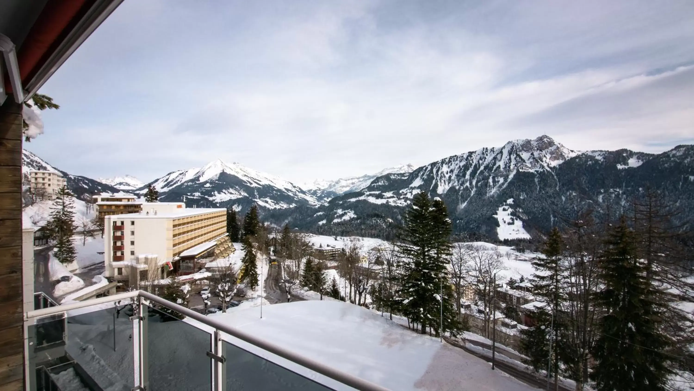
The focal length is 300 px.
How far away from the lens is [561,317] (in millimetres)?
13547

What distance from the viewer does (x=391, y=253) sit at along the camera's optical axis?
27344mm

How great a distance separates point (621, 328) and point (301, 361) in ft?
44.6

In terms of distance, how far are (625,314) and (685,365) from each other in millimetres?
1893

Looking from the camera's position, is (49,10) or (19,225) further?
(19,225)

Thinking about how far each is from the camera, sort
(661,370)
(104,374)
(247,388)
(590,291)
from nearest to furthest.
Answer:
(247,388), (104,374), (661,370), (590,291)

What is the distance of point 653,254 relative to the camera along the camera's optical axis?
34.3 feet

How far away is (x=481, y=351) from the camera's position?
62.6 feet

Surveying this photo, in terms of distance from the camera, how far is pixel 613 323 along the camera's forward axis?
10.4m

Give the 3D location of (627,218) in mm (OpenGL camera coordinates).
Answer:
(10236, -831, -10922)

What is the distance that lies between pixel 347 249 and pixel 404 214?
18.1 m

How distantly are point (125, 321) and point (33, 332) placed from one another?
22.6 inches

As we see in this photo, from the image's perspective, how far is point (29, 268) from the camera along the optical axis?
4250 mm

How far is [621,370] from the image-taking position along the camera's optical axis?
400 inches

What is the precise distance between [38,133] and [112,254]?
110 feet

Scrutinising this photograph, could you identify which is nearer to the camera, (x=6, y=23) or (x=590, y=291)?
(x=6, y=23)

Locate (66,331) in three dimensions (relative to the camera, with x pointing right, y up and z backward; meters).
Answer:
(-2.51, -1.22, -2.68)

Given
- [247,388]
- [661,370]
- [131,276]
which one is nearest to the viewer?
[247,388]

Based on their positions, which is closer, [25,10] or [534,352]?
[25,10]

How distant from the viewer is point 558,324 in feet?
45.1

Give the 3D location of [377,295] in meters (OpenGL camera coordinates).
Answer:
(2.98, -9.86, -29.59)

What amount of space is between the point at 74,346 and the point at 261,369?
225 centimetres

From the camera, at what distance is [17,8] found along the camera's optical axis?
1078mm
